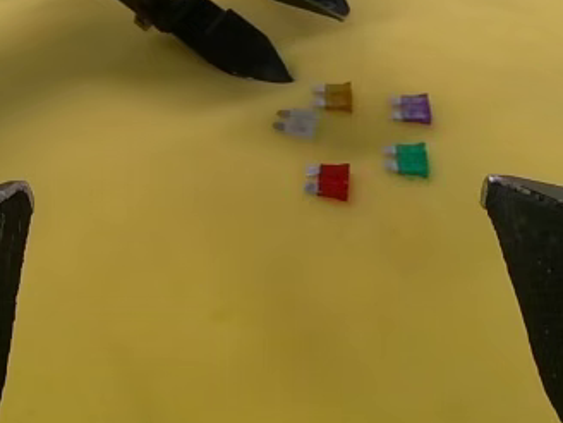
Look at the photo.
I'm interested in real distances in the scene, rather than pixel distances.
How far from the point at (385,69) is the point at (211,11)? Round it. Use a full sentence.
The segment joining the point at (211,11) and the point at (385,69) has a length of 9 cm.
Tell which is farther away: the point at (2,337) or the point at (268,31). Use a full sentence.
Of the pair the point at (2,337) and the point at (268,31), the one farther out is the point at (268,31).
Camera-to-point at (211,47) range? Round it. Use a full sentence.
The estimated depth of the point at (211,47) from the camera is 32 cm.
Between the point at (211,11) and the point at (522,236), which is nearer the lens? Use a full sentence.
Checking the point at (522,236) against the point at (211,11), the one with less depth is the point at (522,236).
Find out if the point at (385,69) is farther than 20 cm from the camera
Yes or no?
Yes.
Could you estimate how far the point at (308,2) is from the camera? Round it. Use a full sentence.
The point at (308,2) lies at roughly 29 cm from the camera.
What's the straight distance from the point at (2,337) over to the point at (522,236)? Round it. Use a full sentence.
Measured in 3D, the distance from the point at (2,337) to the point at (522,236) is 7 cm.
